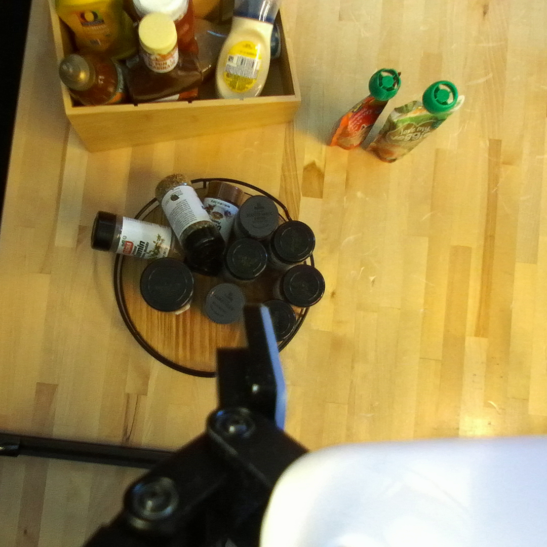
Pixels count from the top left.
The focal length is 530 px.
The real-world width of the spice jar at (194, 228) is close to 1.6 inches.
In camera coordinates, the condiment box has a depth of 24.5 inches.
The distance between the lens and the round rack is 26.1 inches.
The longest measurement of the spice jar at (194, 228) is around 5.2 inches.
